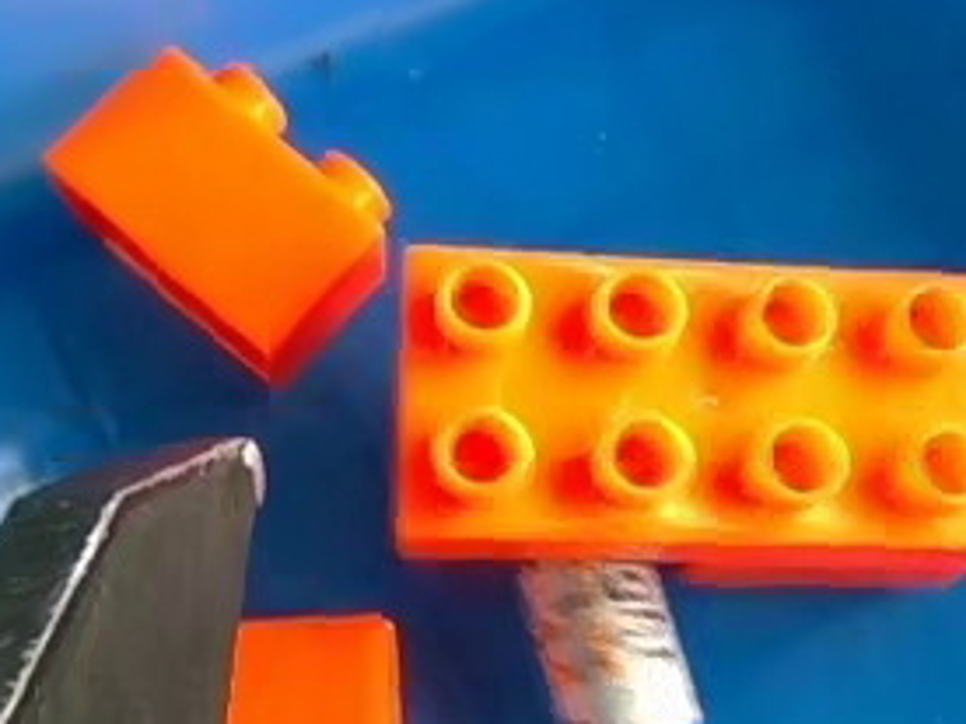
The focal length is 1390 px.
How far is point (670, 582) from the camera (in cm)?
15.5
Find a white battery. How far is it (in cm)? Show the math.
Position in the image: (600, 620)
Opposite edges: (545, 668), (673, 631)
Size in pixels = sqrt((673 - 545)^2 + (668 - 631)^2) = 133 px
Actual size: about 1.3 cm
Depth = focal length * actual size / size in pixels = 1390 * 1.3 / 133 = 13.6 cm
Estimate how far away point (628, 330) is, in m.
0.14
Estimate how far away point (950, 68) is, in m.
0.17
